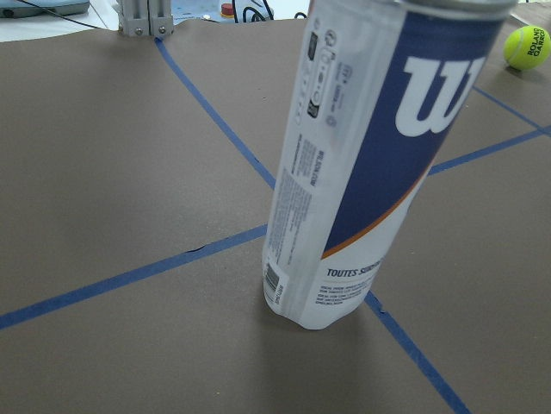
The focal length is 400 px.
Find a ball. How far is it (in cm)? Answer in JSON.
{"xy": [527, 47], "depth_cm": 62.9}
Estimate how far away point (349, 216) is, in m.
0.186
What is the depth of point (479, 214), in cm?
38.5
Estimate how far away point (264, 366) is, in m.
0.249
